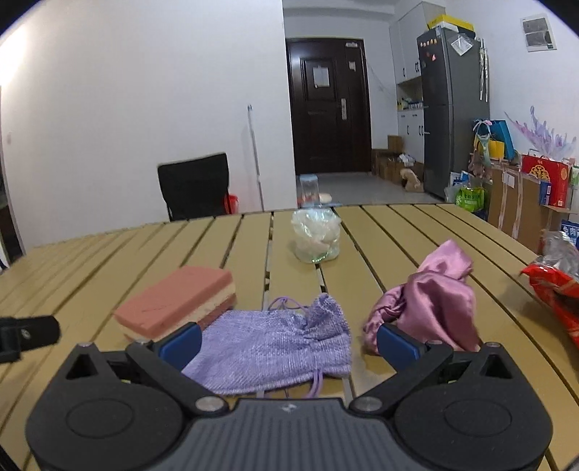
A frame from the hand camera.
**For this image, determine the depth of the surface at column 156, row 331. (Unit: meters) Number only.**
0.174

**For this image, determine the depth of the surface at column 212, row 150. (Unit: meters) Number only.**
1.548

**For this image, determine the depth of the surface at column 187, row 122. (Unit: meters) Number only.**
1.454

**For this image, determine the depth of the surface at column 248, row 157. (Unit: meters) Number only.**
1.581

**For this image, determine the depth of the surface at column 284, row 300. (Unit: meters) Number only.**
0.260

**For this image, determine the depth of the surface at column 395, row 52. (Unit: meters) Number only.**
2.822

